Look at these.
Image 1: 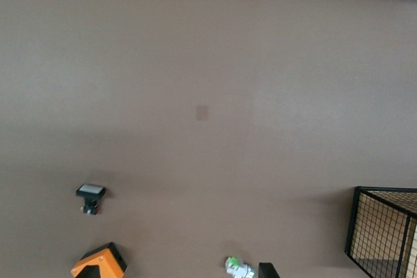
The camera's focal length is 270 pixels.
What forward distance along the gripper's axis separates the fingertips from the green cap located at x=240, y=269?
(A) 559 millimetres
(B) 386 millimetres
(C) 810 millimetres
B
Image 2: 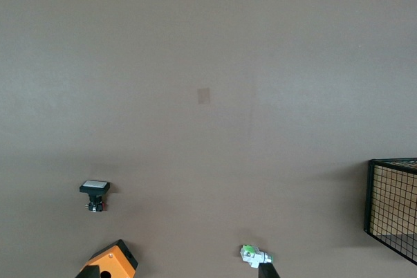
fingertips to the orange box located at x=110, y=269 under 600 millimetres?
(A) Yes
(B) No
A
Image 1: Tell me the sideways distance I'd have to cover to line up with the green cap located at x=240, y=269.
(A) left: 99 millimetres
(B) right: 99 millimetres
B
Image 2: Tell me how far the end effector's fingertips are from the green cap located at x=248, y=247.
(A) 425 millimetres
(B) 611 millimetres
A
